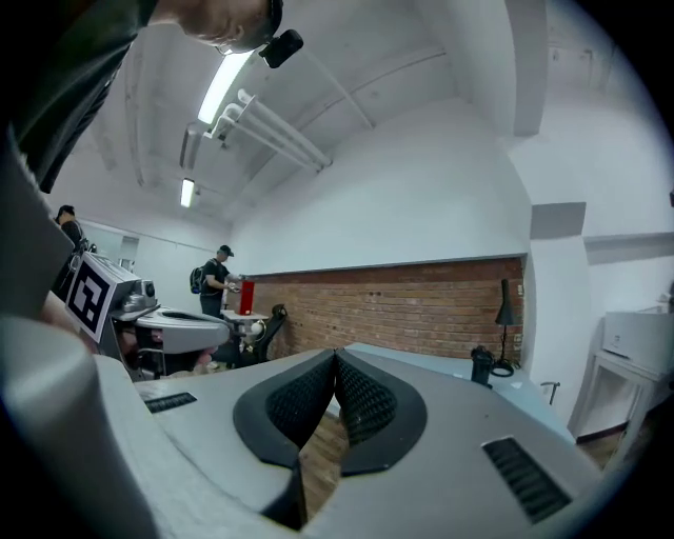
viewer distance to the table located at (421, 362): 86cm
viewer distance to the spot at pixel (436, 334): 97cm
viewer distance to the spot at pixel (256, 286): 280cm
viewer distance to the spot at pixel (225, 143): 142cm
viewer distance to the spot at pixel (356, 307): 142cm
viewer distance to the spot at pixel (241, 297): 220cm
